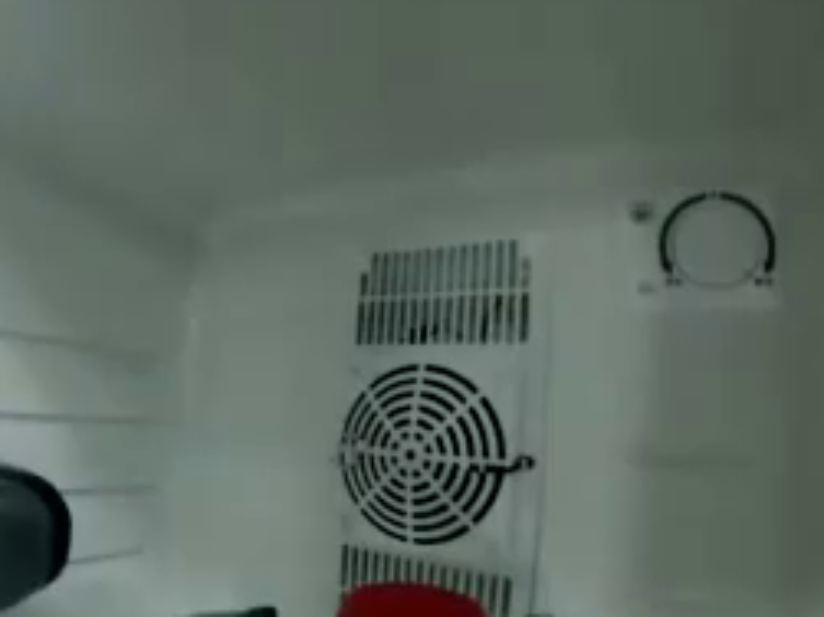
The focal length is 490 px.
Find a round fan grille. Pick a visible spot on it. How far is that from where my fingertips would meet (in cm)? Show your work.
Where the fingertips would meet: pixel (366, 611), depth ≈ 10.7 cm
Round fan grille: pixel (421, 454), depth ≈ 20.7 cm
Forward = object depth - fingertip depth = 20.7 - 10.7 = 10.0 cm
Right of the fingertips ≈ 1.7 cm
Down from the fingertips ≈ -2.1 cm
Total distance = sqrt(forward^2 + right^2 + down^2) = sqrt(10.0^2 + 1.7^2 + (-2.1)^2) = 10.4 cm
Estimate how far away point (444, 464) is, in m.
0.204
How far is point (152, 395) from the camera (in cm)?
28.3
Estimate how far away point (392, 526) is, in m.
0.216
